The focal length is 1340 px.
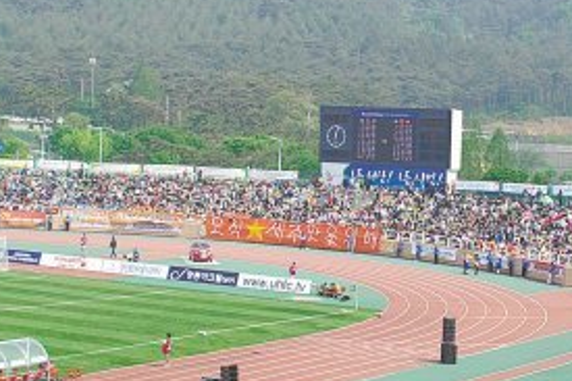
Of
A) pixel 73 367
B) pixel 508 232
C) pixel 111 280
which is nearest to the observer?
pixel 73 367

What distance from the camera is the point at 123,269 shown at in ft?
193

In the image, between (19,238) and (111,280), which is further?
(19,238)

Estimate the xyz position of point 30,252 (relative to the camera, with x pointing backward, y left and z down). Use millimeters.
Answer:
(-62899, 11737, 2862)

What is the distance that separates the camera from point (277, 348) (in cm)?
4178

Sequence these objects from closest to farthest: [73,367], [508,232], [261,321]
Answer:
1. [73,367]
2. [261,321]
3. [508,232]

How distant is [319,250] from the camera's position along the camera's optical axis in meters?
76.3

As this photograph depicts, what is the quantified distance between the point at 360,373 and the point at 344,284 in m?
22.0

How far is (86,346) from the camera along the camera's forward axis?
40.8 m

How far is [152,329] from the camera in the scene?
145 feet

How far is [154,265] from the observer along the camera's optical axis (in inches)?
2300

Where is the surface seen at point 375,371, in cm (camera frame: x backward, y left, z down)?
(-3843, -256, 517)

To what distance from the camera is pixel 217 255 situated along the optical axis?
237 ft

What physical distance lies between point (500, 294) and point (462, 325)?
10036mm

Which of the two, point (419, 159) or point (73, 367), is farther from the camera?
point (419, 159)

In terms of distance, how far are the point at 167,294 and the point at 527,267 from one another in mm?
20137

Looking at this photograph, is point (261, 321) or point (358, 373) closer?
point (358, 373)

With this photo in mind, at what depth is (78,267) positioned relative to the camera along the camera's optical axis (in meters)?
61.0

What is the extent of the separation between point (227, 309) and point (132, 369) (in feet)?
41.0

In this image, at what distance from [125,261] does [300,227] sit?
20.2 m

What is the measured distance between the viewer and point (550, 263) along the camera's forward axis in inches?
2509

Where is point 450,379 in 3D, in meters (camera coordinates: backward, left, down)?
(-37.32, -4.58, 5.27)

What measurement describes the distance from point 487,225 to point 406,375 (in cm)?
3886
